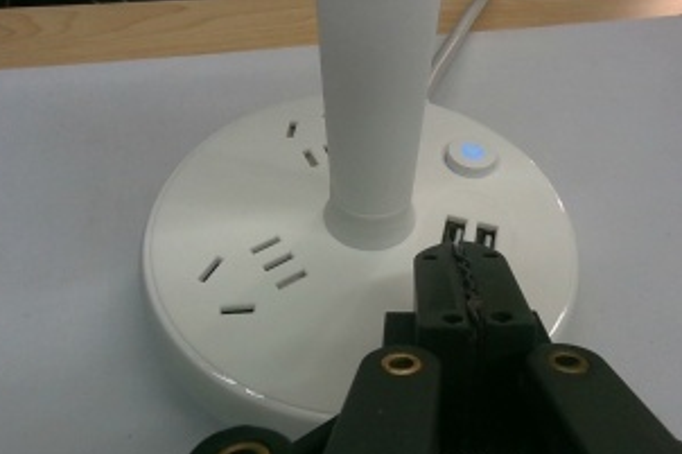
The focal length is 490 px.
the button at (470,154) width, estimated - 16 mm
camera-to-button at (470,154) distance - 149 mm
